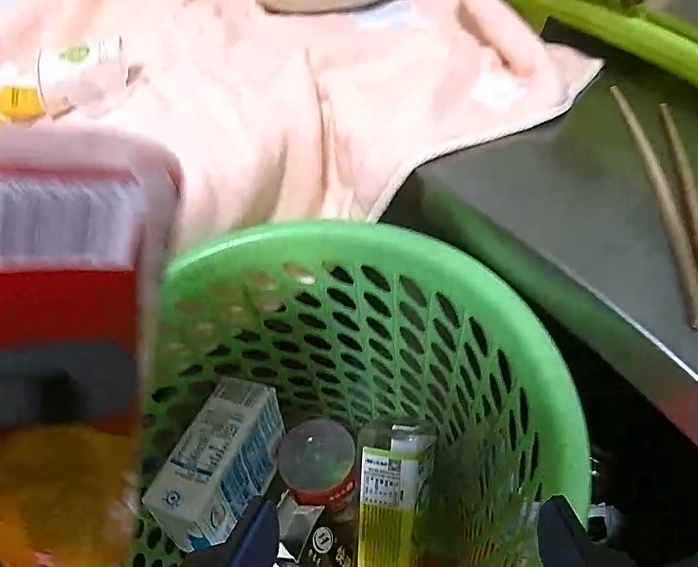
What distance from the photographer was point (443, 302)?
9.88 inches

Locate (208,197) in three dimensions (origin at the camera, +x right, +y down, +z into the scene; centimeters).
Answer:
(-8.0, -5.1, 26.7)

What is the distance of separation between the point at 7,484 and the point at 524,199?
9.29 inches

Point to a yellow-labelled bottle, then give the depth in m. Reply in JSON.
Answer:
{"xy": [391, 515], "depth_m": 0.284}

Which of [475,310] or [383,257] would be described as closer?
[475,310]

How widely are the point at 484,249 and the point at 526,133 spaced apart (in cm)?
9.0

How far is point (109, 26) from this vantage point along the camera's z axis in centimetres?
50.1

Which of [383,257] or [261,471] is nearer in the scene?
[383,257]

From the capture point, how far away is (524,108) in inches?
10.74

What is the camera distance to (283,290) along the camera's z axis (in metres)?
0.294

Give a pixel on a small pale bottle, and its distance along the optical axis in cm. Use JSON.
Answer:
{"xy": [81, 67], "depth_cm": 37.3}

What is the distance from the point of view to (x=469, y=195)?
0.231 m

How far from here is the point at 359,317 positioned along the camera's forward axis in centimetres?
29.9

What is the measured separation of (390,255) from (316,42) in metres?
0.250

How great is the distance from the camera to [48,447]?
3.98 inches

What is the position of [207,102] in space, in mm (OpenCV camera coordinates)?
(-103, -134, 324)

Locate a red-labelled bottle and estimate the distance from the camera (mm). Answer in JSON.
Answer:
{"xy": [320, 468], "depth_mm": 302}

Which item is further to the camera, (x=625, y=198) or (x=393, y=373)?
(x=393, y=373)

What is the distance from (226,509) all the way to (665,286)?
27.0 centimetres

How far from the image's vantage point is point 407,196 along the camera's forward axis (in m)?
0.263
